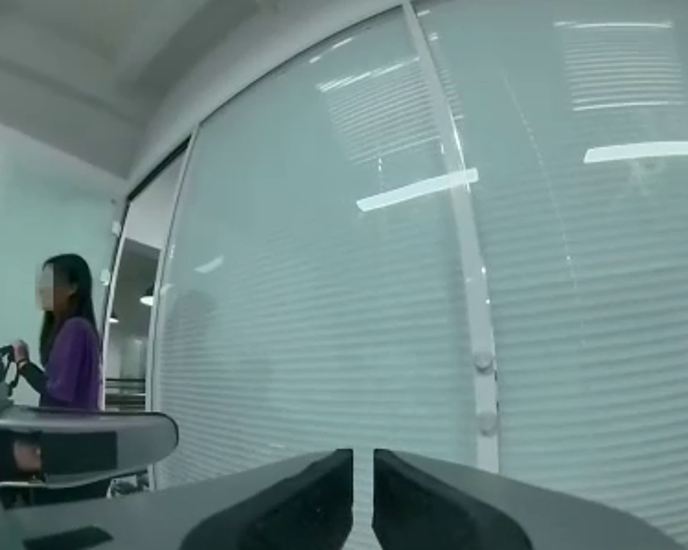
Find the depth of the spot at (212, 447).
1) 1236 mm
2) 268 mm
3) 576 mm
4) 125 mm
3) 576 mm
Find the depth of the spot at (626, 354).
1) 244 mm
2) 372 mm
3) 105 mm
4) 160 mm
1) 244 mm
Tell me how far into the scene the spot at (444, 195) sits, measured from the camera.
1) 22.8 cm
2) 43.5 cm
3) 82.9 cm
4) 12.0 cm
2) 43.5 cm
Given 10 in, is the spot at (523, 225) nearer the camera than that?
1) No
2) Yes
1) No
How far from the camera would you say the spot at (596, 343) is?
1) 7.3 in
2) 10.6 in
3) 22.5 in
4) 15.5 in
2) 10.6 in
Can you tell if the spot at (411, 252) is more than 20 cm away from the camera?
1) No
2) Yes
2) Yes
